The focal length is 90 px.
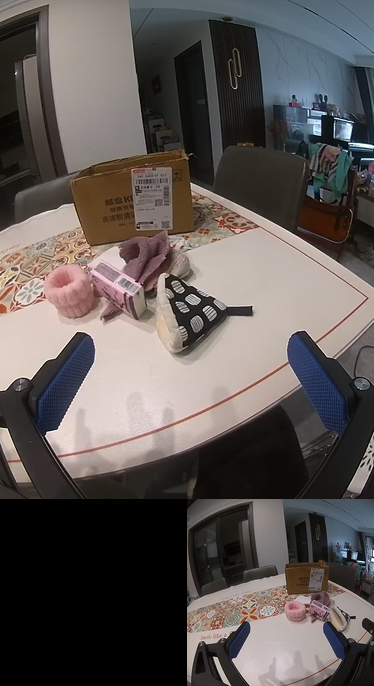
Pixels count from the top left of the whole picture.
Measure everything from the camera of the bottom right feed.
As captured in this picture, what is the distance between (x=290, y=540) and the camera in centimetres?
368.0

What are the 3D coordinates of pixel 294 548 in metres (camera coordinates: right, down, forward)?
(0.595, -1.958, 3.582)

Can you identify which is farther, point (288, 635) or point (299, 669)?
point (288, 635)

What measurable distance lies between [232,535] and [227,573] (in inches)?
61.72

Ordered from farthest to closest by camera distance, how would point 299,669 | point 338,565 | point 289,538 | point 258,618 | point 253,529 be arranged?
point 289,538 > point 253,529 > point 338,565 > point 258,618 > point 299,669

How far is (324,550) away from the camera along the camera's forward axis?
2489 mm

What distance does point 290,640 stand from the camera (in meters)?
0.237

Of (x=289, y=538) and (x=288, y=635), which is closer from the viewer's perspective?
(x=288, y=635)

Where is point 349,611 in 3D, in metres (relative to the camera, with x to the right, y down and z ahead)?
(0.294, 0.080, 0.289)

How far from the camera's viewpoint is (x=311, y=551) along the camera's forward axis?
2.505 meters

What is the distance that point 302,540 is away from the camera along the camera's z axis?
287.9 cm

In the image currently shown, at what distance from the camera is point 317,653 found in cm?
18.0

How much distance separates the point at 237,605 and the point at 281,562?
1.359 metres

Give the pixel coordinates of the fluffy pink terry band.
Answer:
(295, 613)

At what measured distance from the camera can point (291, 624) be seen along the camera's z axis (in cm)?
29.5

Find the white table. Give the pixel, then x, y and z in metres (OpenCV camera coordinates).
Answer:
[282, 644], at (0.002, 0.152, 0.227)

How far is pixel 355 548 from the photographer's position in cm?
268.6

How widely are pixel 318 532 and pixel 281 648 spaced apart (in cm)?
304.8

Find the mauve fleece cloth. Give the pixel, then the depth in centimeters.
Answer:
(320, 597), 33.3 centimeters

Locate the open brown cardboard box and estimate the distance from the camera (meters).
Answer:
[306, 578], 0.434 meters

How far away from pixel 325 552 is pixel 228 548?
361.3 cm

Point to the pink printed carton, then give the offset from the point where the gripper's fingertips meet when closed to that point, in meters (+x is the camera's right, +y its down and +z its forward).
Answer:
[319, 612], offset (0.121, 0.026, 0.140)
